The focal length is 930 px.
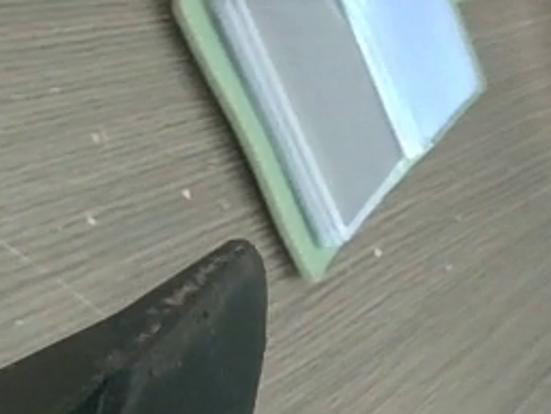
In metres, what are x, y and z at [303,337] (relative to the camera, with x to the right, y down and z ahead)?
(0.011, 0.044, 0.321)

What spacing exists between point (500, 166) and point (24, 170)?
0.25 metres

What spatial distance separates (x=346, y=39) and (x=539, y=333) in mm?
197

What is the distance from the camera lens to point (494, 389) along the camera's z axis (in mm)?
408

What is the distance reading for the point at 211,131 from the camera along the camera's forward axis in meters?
0.30

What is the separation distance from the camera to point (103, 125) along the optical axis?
0.884ft

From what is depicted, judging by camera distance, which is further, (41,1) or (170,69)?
(170,69)

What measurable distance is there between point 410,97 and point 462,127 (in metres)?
0.05

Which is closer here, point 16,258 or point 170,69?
point 16,258

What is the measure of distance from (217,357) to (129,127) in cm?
15.9

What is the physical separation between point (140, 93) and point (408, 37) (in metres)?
0.13

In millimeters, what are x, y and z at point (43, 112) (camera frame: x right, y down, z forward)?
(-58, -25, 256)

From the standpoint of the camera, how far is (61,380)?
9.6cm

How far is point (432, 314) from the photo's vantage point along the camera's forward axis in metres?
0.38

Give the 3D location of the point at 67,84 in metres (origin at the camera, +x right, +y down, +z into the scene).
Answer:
(-0.054, -0.033, 0.262)

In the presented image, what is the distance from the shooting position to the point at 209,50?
286 millimetres

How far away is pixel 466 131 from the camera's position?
0.41 m

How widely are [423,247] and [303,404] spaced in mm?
93

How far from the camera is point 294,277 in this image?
31.9 cm

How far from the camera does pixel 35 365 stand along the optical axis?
0.10 m
